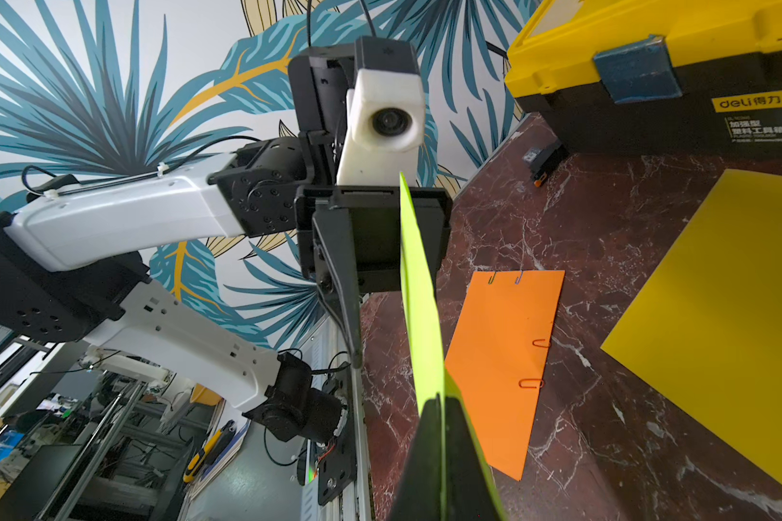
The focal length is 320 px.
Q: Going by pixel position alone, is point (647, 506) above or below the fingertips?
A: below
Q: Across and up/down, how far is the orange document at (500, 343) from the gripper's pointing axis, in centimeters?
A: 7.3 to the right; 20.8 down
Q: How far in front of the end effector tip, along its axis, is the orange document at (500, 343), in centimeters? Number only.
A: 23.8
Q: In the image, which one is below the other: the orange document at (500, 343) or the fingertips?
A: the fingertips
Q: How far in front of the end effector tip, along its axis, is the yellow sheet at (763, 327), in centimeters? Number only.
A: 12.7
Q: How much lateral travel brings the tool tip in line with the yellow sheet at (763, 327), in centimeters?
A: 24.3 to the right
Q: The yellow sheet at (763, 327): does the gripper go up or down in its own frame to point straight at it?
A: down
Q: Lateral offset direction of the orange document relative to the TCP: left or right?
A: right
